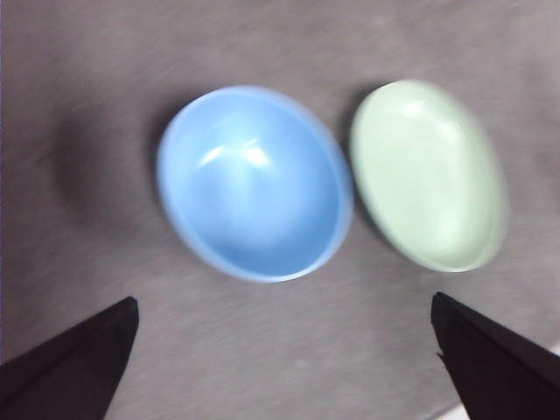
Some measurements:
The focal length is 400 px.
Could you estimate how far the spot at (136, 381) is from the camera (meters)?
Around 0.251 meters.
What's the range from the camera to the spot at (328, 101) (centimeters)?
Maybe 38.8 centimeters.
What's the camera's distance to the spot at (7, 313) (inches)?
9.0 inches from the camera.
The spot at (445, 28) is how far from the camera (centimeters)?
That's 51.9 centimeters.
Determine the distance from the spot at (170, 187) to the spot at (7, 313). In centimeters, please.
Somewhere around 11.6 centimeters.
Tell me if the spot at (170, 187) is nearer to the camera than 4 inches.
No.
